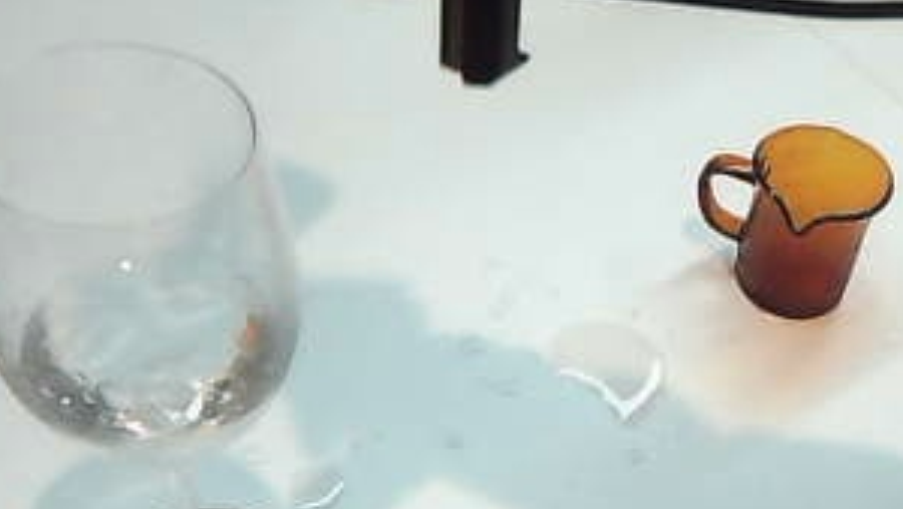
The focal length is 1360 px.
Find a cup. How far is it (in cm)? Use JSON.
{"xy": [823, 182], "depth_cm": 57.6}
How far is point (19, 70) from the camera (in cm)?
31.8
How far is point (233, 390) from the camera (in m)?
0.35
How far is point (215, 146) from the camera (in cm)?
34.0
